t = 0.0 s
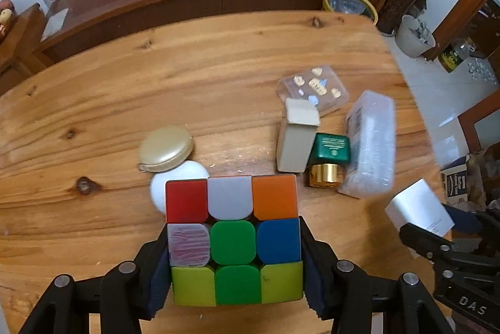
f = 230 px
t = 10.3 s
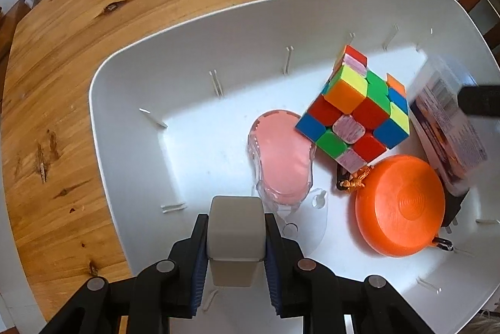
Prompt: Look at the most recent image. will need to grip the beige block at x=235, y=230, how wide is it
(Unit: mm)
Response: 25 mm

